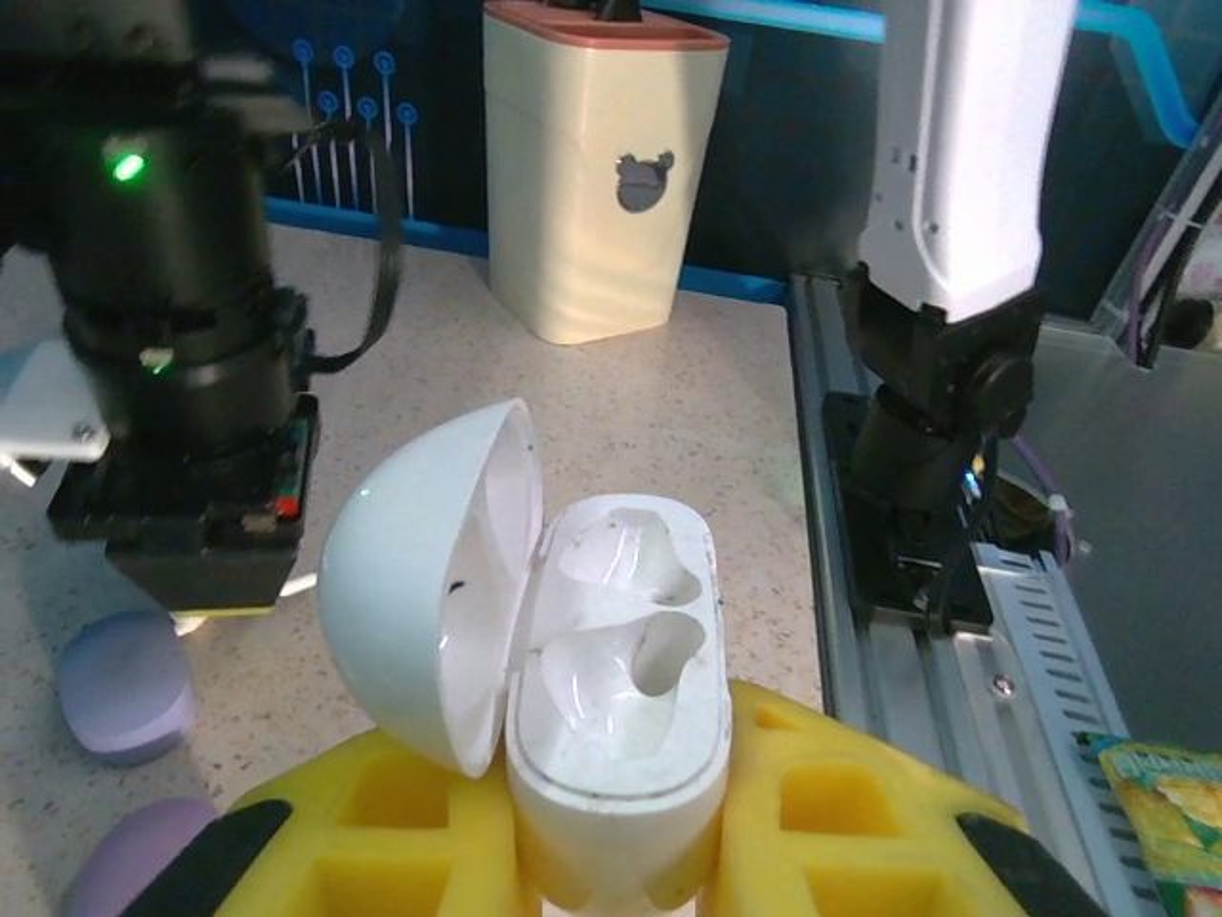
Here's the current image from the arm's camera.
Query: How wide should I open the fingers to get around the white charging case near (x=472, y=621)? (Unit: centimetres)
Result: approximately 4.1 cm
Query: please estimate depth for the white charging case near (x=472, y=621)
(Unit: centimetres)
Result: approximately 6.4 cm
